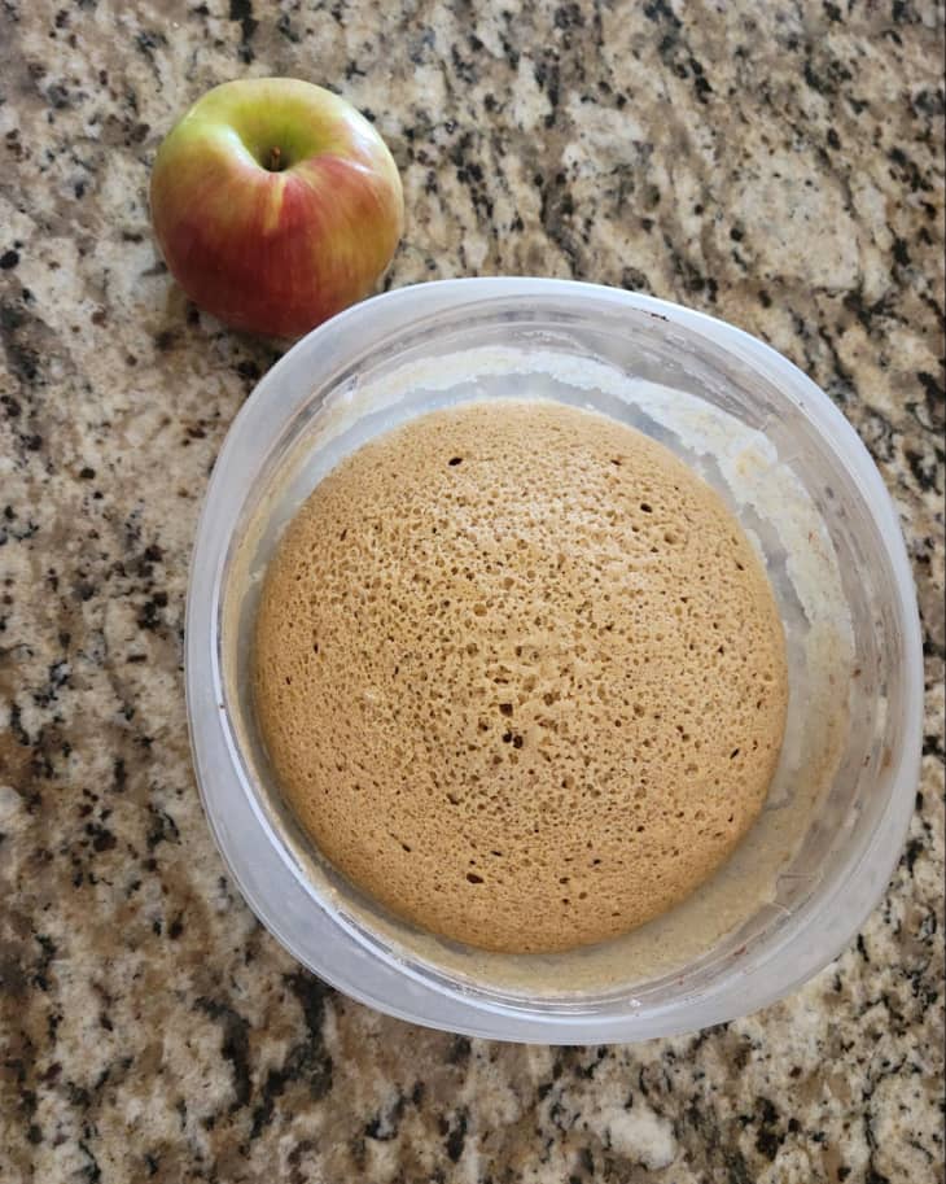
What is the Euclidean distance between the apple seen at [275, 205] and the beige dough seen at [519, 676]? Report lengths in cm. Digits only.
16.0
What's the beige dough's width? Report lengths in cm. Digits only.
16.5
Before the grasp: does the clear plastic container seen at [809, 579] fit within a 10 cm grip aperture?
no
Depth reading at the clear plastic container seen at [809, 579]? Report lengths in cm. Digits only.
58.8
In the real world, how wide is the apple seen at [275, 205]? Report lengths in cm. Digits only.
7.8
